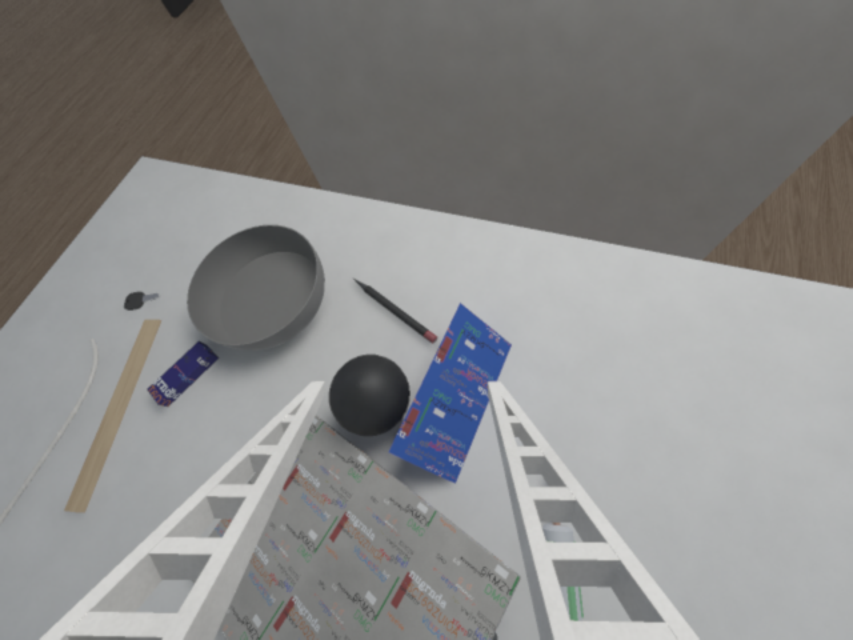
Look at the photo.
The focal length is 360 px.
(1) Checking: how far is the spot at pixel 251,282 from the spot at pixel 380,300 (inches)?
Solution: approx. 6 inches
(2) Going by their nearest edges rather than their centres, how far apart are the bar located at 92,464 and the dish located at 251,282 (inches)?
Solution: approx. 3 inches
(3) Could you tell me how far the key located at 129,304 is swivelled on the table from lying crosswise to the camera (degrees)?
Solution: approx. 9 deg
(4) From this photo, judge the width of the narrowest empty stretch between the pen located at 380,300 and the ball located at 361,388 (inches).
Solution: approx. 2 inches
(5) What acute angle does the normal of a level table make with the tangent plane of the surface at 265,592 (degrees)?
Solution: approx. 76 deg
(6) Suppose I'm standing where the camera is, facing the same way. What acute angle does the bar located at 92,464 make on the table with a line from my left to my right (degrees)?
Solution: approx. 85 deg
